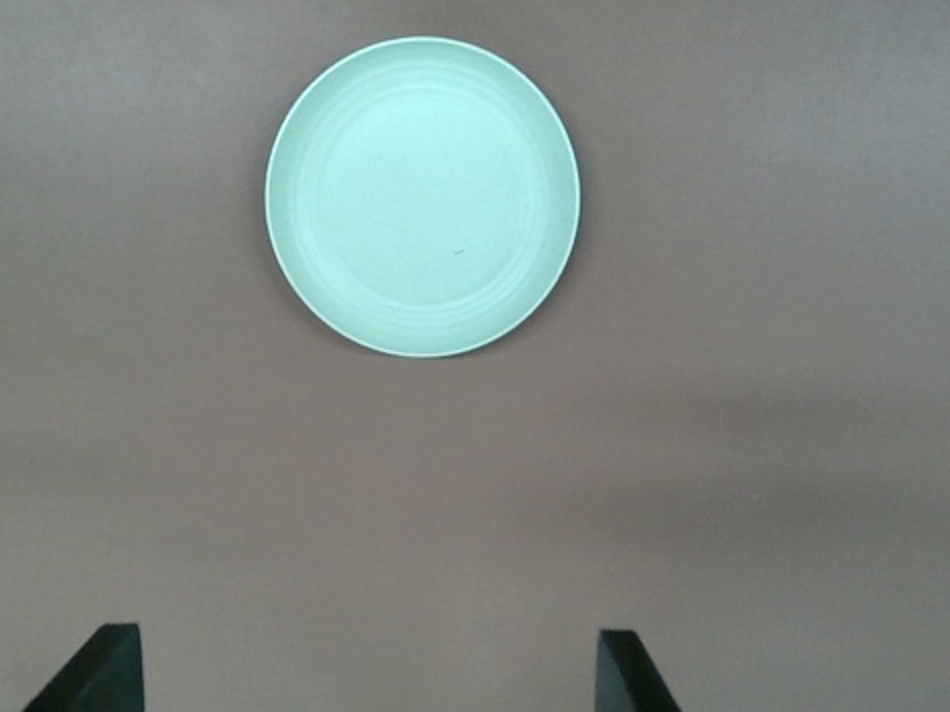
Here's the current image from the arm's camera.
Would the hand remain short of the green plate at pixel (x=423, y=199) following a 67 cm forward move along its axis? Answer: No
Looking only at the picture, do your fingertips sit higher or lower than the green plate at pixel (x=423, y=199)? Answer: Lower
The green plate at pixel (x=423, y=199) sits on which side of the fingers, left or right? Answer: Right
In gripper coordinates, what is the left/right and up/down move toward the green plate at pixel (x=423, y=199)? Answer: 1.2 cm right, then 13.4 cm up
